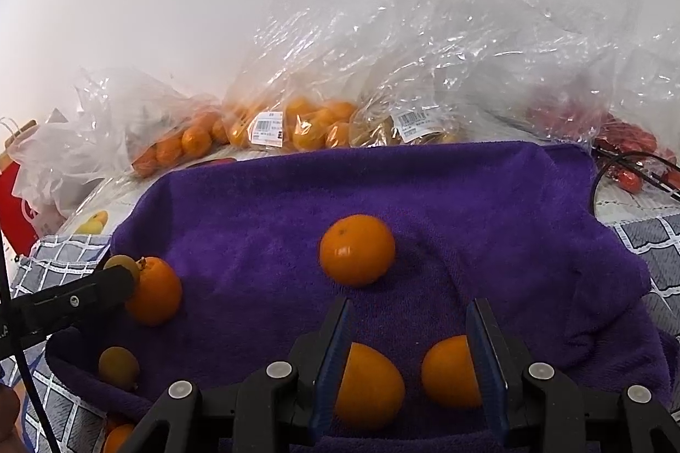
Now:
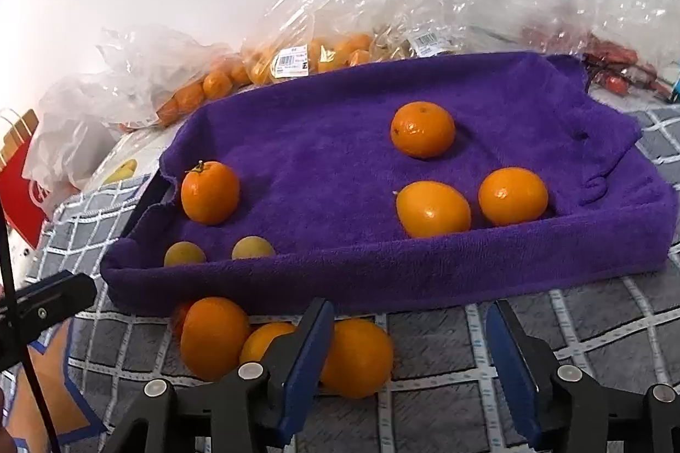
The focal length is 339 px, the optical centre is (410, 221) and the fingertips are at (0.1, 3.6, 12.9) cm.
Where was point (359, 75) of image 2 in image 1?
[324, 163]
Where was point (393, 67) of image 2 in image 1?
[363, 155]
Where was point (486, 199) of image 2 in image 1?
[431, 372]
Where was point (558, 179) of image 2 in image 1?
[536, 328]
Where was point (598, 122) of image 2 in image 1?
[598, 266]
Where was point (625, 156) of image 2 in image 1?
[624, 316]
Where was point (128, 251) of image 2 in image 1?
[69, 342]
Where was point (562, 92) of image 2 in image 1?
[560, 209]
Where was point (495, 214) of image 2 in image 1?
[439, 392]
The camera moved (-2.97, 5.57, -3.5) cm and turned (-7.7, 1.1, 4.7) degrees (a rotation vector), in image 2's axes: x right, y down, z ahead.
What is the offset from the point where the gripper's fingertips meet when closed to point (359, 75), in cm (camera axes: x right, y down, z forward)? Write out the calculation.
Match in image 1: (324, 163)
Lens distortion: small
Corrected for the turn = (324, 163) rotated by (7.7, -1.1, -4.7) degrees = (308, 122)
Shift in x = 308 - 359 = -51 px
Pixels from centre = 308 - 410 = -102 px
Depth = (focal length * move right - pixels from centre * move ahead) / shift = (339 * (-2.97) - (-102) * (-3.5)) / (-51) = (-1006.83 - 357) / (-51) = -1363.83 / (-51) = 26.7 cm
Right of the camera: about -4.4 cm
Down from the camera: about -12.4 cm
From the fingertips = (right, down, depth) - fingertips = (-4.4, -12.4, 26.7) - (0.1, 3.6, 12.9) = (-4.5, -16.0, 13.8) cm
Would closing now pinch that exact spot? no
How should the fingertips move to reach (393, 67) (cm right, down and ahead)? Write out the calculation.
Match in image 1: (363, 155)
Lens distortion: small
Corrected for the turn = (363, 155) rotated by (7.7, -1.1, -4.7) degrees = (347, 110)
Shift in x = 347 - 393 = -46 px
Pixels from centre = 347 - 410 = -63 px
Depth = (focal length * move right - pixels from centre * move ahead) / shift = (339 * (-2.97) - (-63) * (-3.5)) / (-46) = (-1006.83 - 220.5) / (-46) = -1227.33 / (-46) = 26.7 cm
Right of the camera: about -1.5 cm
Down from the camera: about -13.2 cm
From the fingertips = (right, down, depth) - fingertips = (-1.5, -13.2, 26.7) - (0.1, 3.6, 12.9) = (-1.6, -16.8, 13.8) cm
Would closing now pinch that exact spot? no
